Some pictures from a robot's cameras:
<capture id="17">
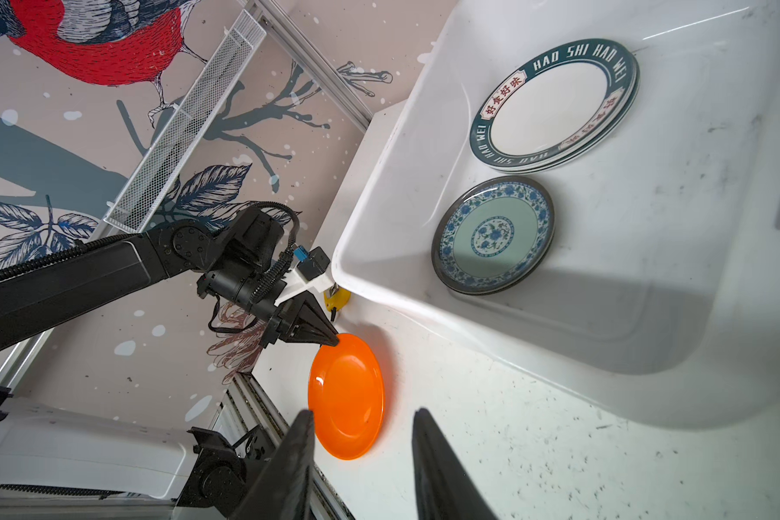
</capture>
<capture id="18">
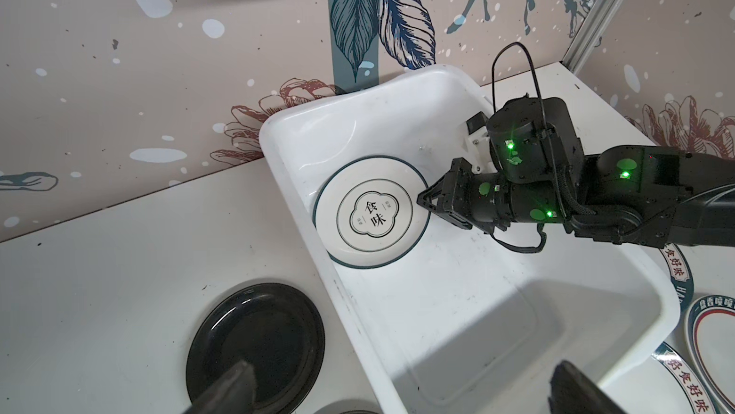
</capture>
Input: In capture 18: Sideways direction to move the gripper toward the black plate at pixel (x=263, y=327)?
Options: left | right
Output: left
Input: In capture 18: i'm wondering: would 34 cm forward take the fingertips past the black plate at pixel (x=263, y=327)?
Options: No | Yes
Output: Yes
